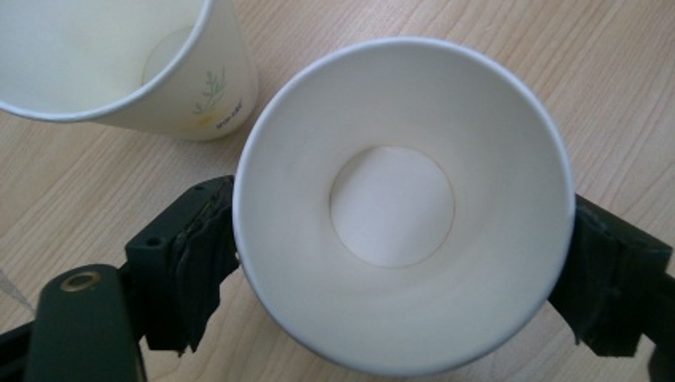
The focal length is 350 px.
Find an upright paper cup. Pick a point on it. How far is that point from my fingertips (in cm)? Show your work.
Where the fingertips would meet: pixel (366, 213), depth ~ 11.4 cm
Upright paper cup: pixel (403, 204), depth ~ 12.7 cm
Ahead = object depth - fingertip depth = 12.7 - 11.4 = 1.3 cm
Right of the fingertips ~ 1.5 cm
Down from the fingertips ~ -0.2 cm
Straight-line distance = sqrt(ahead**2 + right**2 + down**2) = sqrt(1.3**2 + 1.5**2 + (-0.2)**2) = 2.0 cm
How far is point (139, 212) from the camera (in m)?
0.159
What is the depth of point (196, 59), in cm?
8.6
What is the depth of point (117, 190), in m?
0.160
